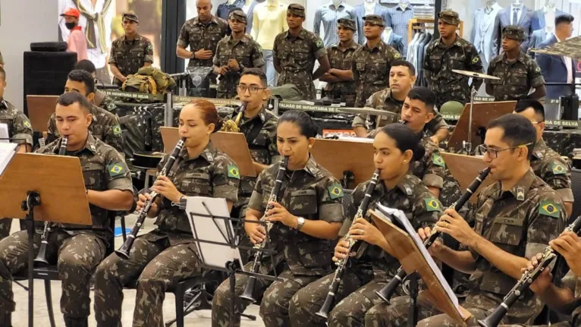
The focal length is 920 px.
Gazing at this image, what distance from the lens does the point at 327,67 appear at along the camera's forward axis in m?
10.2

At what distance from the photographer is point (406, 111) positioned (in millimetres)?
5781

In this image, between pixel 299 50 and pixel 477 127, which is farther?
pixel 299 50

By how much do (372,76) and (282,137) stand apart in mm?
4876

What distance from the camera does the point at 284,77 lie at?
10281mm

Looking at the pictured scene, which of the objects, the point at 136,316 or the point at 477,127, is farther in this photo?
the point at 477,127

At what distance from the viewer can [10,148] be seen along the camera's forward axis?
401 cm

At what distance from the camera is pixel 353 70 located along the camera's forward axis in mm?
9586

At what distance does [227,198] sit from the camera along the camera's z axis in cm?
484

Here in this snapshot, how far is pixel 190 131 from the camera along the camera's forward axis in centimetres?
493

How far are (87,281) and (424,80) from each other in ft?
19.1

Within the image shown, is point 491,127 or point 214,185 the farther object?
point 214,185

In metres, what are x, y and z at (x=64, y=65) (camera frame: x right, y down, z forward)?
(-2.88, -1.25, 11.67)

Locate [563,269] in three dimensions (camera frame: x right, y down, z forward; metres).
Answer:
(1.15, 0.45, 3.85)

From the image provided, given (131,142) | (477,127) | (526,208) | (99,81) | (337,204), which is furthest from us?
(99,81)

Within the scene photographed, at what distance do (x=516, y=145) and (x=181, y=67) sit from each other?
1024cm

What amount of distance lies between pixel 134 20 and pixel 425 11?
12.0ft

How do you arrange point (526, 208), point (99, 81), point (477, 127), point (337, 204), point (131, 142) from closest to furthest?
point (526, 208) → point (337, 204) → point (477, 127) → point (131, 142) → point (99, 81)

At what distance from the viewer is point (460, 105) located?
8602mm

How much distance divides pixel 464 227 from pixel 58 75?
29.3 ft

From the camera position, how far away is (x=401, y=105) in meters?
6.98

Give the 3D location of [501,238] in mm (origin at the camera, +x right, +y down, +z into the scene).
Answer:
(897, 319, 3891)

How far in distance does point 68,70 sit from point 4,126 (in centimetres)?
627
